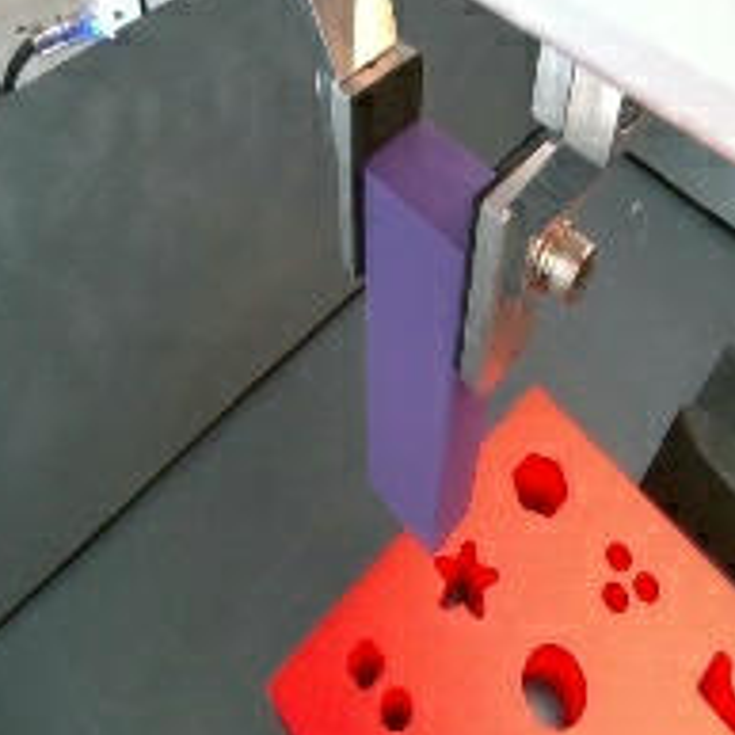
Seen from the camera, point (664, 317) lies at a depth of 49.2cm.
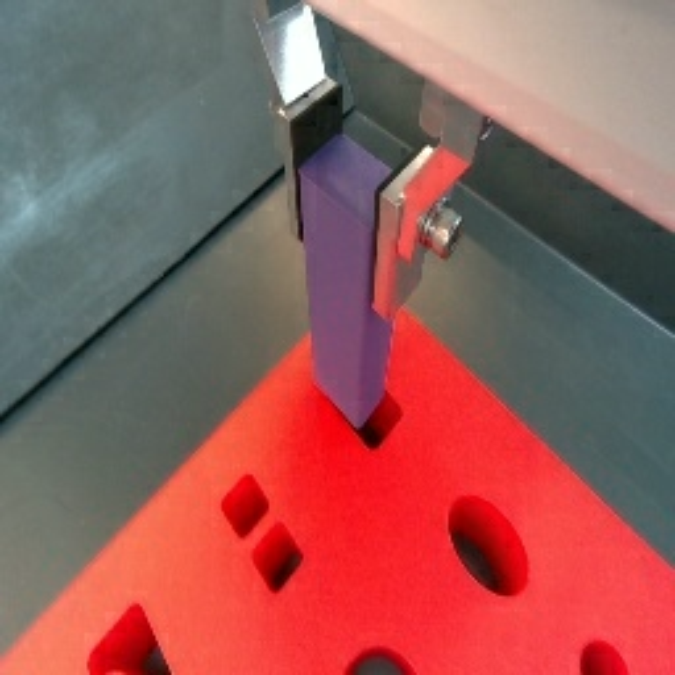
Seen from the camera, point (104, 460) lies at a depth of 26.3cm.
